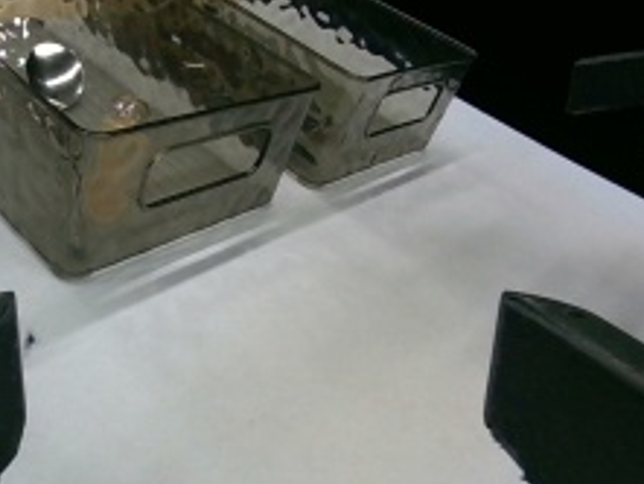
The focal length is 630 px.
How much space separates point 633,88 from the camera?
1.086ft

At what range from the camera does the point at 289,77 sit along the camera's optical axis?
34.8 cm

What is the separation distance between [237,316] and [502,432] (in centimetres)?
20.7

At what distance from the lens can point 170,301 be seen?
28.4 centimetres

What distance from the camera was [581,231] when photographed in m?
0.50

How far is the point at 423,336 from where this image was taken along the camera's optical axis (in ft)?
1.09

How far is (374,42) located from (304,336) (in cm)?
30.4

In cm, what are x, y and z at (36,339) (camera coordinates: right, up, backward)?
(-11.5, -3.9, -23.9)

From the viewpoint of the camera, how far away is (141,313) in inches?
10.69

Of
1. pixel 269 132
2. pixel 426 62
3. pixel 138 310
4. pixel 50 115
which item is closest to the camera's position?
pixel 50 115

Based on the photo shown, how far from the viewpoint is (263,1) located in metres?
0.57

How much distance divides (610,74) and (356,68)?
0.24m

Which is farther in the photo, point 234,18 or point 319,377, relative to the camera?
point 234,18

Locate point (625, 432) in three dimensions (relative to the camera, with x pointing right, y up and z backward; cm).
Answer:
(3.3, -2.2, -7.7)

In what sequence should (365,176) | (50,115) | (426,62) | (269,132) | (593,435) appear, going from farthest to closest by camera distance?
(426,62) > (365,176) > (269,132) > (50,115) > (593,435)

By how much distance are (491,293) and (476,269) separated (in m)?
0.02

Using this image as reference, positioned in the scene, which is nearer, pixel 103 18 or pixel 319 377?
pixel 319 377

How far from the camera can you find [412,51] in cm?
50.7

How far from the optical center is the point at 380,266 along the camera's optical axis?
0.37 meters

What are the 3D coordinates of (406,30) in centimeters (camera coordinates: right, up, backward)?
(6.0, 15.8, -50.6)

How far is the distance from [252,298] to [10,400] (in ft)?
0.73

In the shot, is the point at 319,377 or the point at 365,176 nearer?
the point at 319,377

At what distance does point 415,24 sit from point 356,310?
266 millimetres
